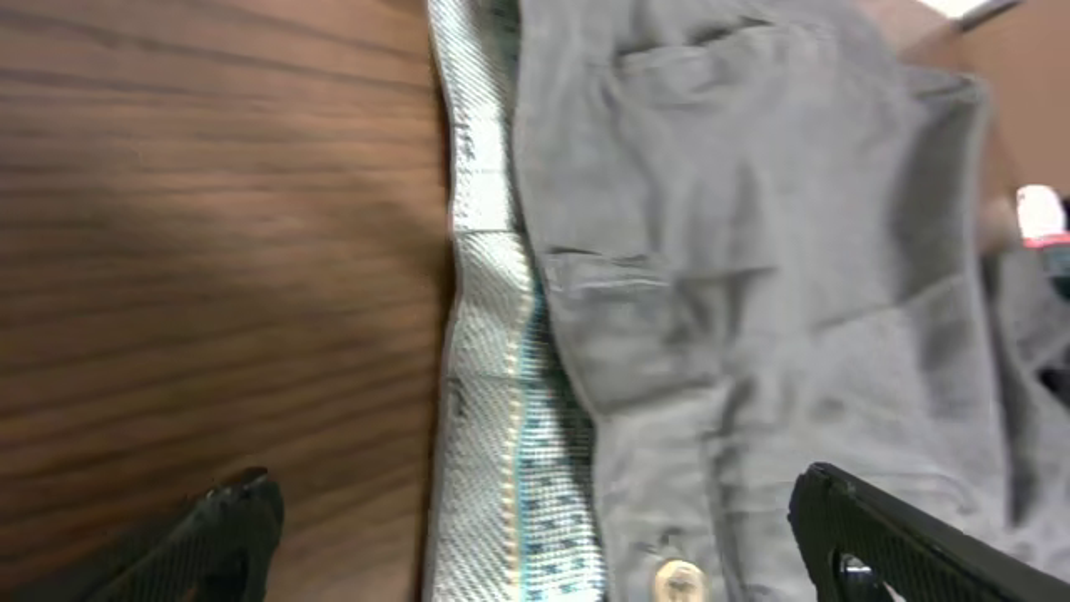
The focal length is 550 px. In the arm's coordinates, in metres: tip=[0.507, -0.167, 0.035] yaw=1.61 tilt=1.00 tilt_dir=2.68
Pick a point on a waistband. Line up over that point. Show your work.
Waistband: at (502, 417)
Where the gripper would land: (435, 498)
Offset right in the image: about 0.015 m
Offset up in the image: about 0.020 m
Image right, in the arm's axes = (cos(yaw), sin(yaw)) = (cos(1.61), sin(1.61)) = (-0.039, 0.999)
Image up, in the arm's axes = (-sin(yaw), cos(yaw)) = (-0.999, -0.039)
Move = offset right * image right + offset up * image up = 0.015 * (-0.039, 0.999) + 0.020 * (-0.999, -0.039) = (-0.021, 0.014) m
New position = tip + move = (0.507, -0.167) + (-0.021, 0.014) = (0.486, -0.153) m
Distance to move = sqrt((-0.021)^2 + 0.014^2) = 0.025 m
Lined up before moving (within 0.02 m)? 0.025 >= 0.02, so no
